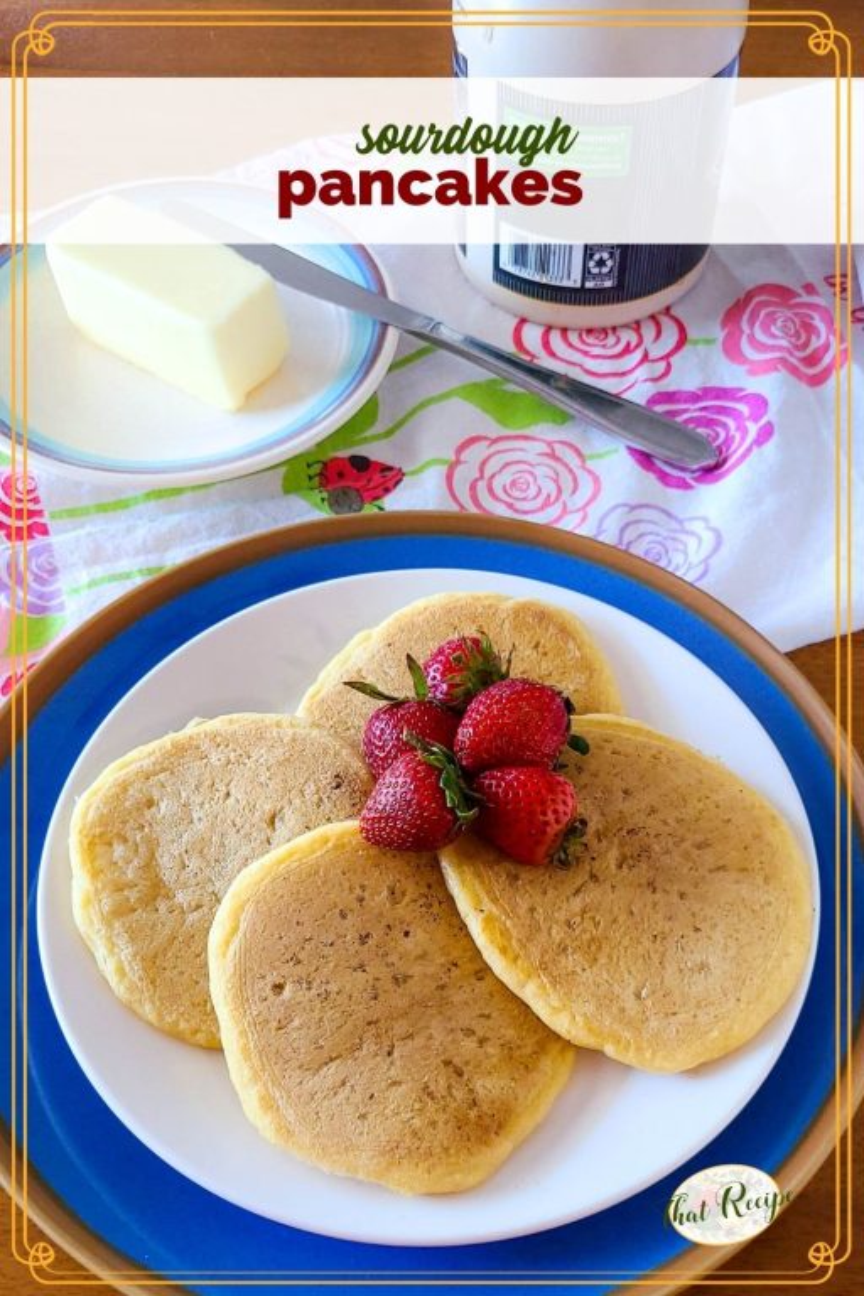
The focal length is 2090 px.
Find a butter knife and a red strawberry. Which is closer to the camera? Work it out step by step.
Butter knife: at (469, 350), depth ≈ 72.7 cm
Red strawberry: at (417, 802), depth ≈ 52.7 cm
Compare the depths: 52.7 < 72.7
Answer: red strawberry
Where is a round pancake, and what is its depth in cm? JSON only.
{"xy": [375, 1018], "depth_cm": 52.8}
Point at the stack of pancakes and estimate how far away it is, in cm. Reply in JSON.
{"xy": [431, 944], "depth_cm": 54.1}
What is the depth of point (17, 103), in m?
0.784
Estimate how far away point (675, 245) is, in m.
0.726
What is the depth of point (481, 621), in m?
0.606
